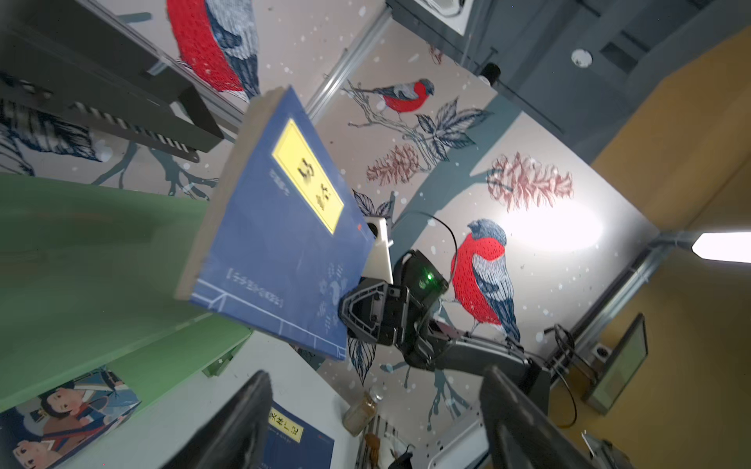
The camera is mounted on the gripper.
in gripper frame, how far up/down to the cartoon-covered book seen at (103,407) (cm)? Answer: Shift 17.2 cm down.
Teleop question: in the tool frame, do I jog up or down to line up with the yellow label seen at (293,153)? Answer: Move the gripper up.
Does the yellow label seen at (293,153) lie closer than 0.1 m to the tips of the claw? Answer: nope
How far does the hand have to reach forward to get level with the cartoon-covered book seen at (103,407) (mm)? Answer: 98 mm more.
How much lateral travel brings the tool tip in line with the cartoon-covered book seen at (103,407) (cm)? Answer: It comes to 26.0 cm to the left.
